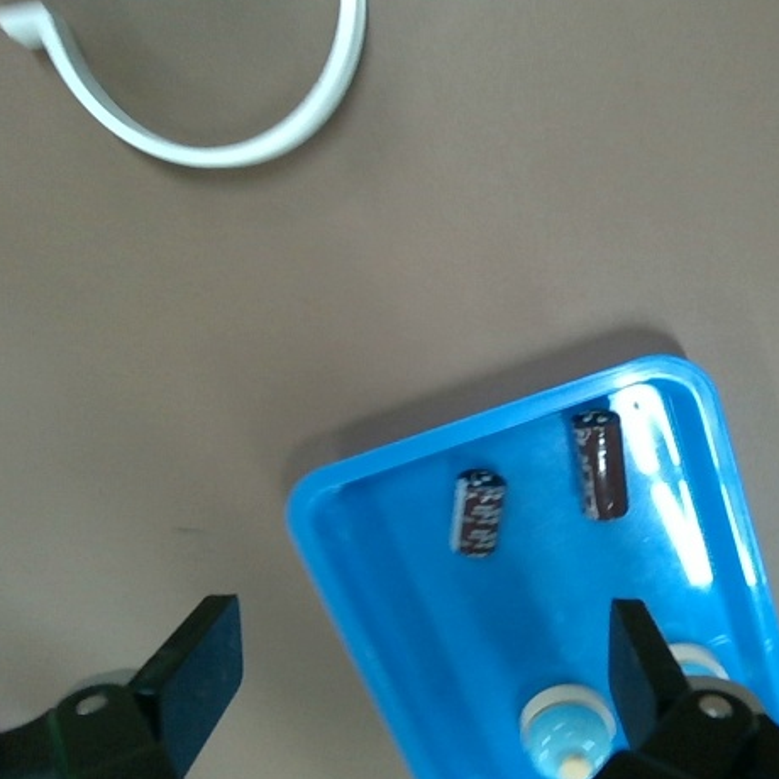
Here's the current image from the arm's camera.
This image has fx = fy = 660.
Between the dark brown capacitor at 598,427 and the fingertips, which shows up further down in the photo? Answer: The fingertips
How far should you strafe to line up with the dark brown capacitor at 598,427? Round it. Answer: Right by 3 in
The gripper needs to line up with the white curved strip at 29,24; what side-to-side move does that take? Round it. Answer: Left by 8 in
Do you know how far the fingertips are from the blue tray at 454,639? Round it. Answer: About 12 in
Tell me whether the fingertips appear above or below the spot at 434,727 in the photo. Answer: Above
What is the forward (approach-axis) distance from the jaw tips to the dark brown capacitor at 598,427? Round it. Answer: About 9 in
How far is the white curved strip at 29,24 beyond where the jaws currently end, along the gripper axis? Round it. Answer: About 7 in
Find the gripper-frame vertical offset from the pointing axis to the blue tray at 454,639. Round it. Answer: Down by 5 in
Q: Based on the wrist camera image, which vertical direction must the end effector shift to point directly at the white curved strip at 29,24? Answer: Up
